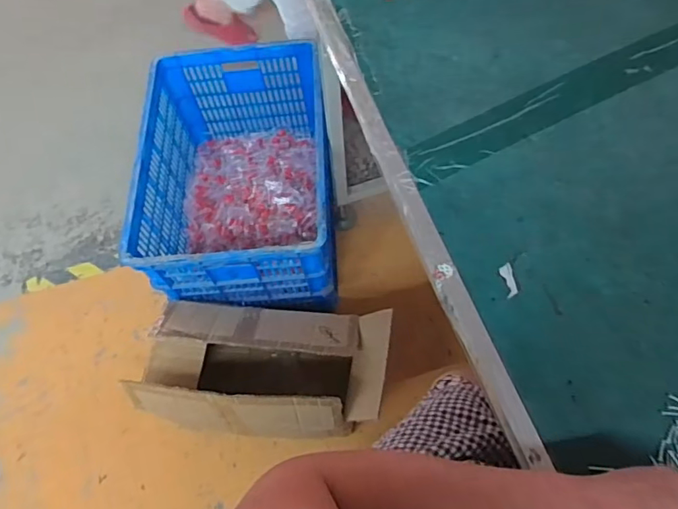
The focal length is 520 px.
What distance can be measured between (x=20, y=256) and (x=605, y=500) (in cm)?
168.3

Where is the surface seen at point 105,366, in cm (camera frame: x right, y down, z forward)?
(-62.8, 30.2, 138.7)

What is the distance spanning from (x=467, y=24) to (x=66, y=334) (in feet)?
4.262

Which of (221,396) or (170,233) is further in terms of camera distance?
(170,233)

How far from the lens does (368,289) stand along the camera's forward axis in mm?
1393

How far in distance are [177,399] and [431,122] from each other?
0.745 m

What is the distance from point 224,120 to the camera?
159.9 cm

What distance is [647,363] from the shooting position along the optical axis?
0.499 meters

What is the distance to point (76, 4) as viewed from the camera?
2199 mm

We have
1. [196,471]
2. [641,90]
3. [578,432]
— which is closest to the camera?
[578,432]

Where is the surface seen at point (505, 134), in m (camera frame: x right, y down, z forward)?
(0.203, -0.146, 0.628)

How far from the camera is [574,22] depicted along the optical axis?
27.46 inches

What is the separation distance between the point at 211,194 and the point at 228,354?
45.6 centimetres

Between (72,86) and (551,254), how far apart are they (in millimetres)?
2060

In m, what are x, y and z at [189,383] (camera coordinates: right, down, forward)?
(-0.334, 0.289, 1.155)

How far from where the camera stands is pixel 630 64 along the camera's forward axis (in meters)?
0.666

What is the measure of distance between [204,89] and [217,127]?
0.440 ft

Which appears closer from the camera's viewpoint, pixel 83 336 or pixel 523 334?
pixel 523 334

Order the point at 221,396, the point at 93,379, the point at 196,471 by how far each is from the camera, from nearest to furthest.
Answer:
the point at 221,396 < the point at 196,471 < the point at 93,379

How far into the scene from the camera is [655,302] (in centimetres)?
52.0

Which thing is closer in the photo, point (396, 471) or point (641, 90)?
point (396, 471)

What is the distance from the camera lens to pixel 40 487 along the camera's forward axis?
1.244m

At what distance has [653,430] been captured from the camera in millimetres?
464
